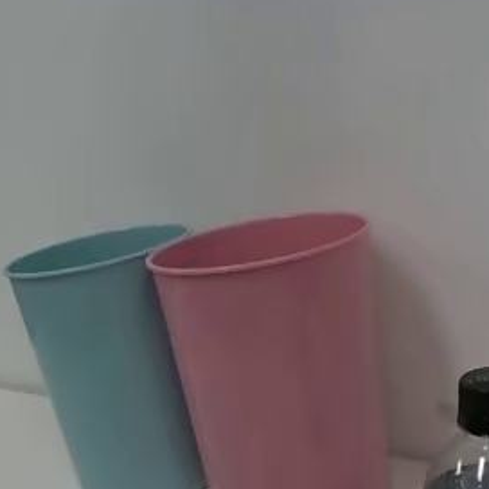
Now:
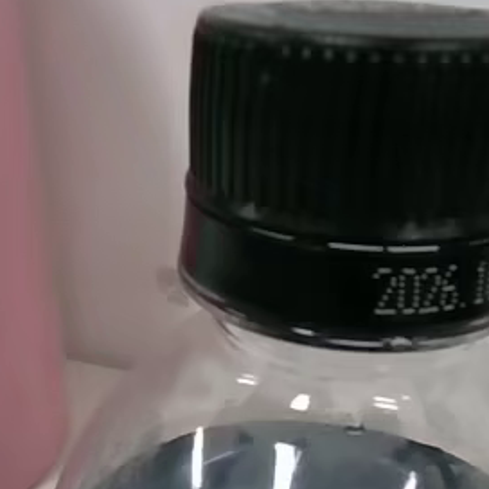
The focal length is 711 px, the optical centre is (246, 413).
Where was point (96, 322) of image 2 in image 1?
[404, 434]
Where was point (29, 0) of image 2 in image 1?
[373, 279]
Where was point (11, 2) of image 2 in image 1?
[373, 294]
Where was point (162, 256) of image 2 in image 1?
[442, 397]
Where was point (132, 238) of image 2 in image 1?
[425, 388]
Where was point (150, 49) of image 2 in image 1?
[434, 298]
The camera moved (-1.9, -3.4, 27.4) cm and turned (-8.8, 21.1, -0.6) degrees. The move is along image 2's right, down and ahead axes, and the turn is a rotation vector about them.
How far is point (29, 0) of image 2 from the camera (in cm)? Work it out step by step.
Same point in image 1: (373, 279)
Lens distortion: too large to triangulate
Estimated depth ≈ 27.6 cm
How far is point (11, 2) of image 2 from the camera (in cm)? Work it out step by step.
Same point in image 1: (373, 294)
Lens distortion: too large to triangulate
Estimated depth ≈ 22.6 cm
